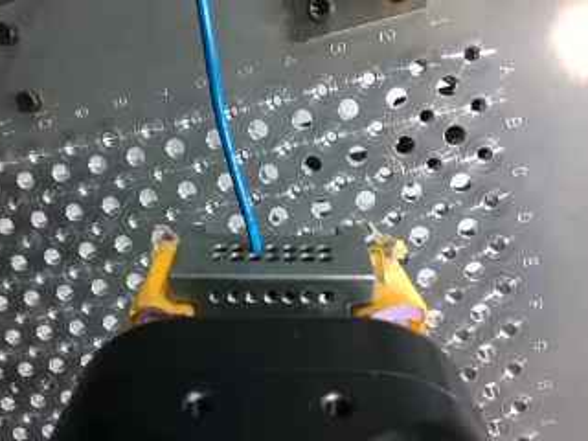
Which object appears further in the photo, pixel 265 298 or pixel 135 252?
pixel 135 252

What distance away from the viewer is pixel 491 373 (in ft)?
0.846

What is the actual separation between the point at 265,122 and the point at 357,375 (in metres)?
0.178

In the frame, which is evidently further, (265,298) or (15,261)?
(15,261)

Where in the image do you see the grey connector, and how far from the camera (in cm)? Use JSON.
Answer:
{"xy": [274, 274], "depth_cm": 11.2}

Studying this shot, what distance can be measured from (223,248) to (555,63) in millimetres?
166

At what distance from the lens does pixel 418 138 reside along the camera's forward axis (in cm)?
23.4

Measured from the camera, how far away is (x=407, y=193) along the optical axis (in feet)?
0.796

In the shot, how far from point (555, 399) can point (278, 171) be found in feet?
0.537

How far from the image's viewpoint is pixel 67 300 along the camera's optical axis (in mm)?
283

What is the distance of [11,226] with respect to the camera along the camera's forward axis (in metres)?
0.277

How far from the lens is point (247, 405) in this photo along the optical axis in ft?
0.235

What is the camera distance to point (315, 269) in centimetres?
11.4

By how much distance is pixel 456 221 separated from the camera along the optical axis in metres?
0.241

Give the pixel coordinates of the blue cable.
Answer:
(226, 138)

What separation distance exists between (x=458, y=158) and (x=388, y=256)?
121 mm

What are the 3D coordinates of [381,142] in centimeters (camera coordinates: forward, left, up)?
(23.7, -3.7, 3.3)

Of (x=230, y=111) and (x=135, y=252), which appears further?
(x=135, y=252)

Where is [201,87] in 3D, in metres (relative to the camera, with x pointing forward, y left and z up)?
(0.242, 0.041, 0.059)
